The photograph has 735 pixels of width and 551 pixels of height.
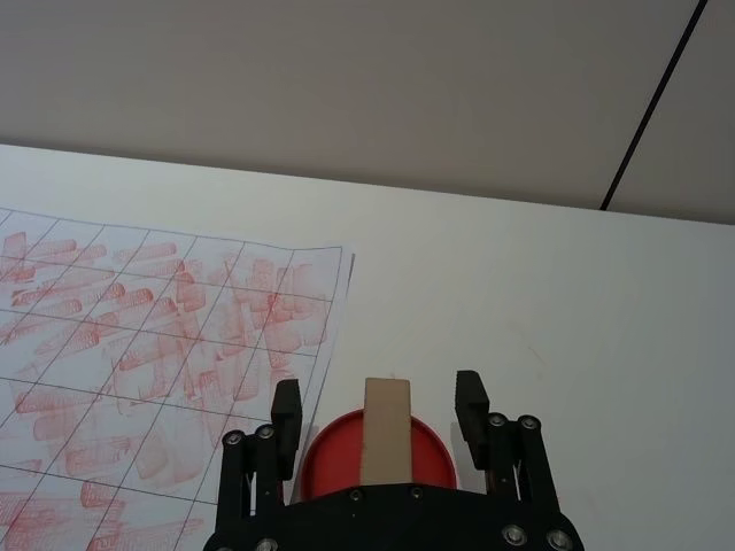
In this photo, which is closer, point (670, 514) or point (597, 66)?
point (670, 514)

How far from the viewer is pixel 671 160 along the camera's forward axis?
331mm

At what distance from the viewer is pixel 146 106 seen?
32.9 centimetres

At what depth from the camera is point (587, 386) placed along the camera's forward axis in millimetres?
244

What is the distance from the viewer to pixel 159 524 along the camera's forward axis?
18.9cm

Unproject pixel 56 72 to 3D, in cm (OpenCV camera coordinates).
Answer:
(-22.2, -14.4, 31.7)

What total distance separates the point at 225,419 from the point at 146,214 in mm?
160

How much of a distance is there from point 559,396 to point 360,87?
23.0 centimetres

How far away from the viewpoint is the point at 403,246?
0.297 meters

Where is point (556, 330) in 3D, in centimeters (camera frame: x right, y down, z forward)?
(11.0, 3.2, 26.5)

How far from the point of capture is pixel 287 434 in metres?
0.151

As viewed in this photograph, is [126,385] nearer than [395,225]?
Yes

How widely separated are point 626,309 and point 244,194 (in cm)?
26.4

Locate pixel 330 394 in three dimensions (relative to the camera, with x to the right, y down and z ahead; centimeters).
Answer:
(-2.0, 6.1, 23.2)

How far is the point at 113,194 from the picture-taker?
31.3 centimetres

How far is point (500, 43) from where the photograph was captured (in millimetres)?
280

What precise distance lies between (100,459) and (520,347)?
0.220m

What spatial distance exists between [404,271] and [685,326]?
0.573 ft

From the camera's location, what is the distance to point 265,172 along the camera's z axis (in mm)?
359

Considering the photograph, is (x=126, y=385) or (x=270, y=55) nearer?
(x=126, y=385)

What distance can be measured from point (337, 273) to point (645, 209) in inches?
10.22
